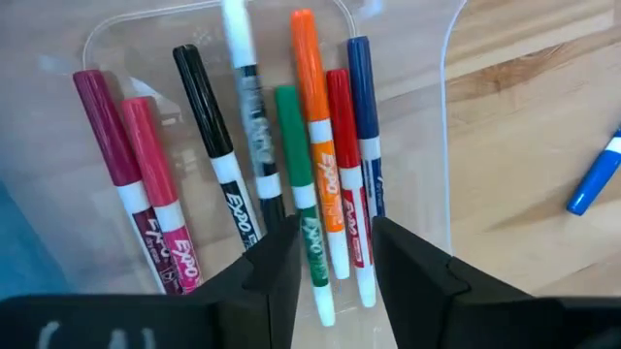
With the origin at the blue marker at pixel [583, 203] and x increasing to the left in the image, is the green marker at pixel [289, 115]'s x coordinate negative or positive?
positive
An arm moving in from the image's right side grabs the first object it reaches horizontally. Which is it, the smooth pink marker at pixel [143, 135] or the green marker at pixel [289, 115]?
the green marker
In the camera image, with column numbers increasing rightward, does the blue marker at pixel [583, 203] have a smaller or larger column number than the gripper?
larger
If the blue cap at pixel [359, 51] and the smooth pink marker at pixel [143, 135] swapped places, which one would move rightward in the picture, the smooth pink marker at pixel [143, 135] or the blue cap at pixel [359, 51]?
the smooth pink marker
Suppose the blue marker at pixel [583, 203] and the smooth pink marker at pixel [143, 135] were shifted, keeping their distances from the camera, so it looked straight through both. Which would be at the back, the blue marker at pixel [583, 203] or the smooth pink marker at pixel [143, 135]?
the blue marker
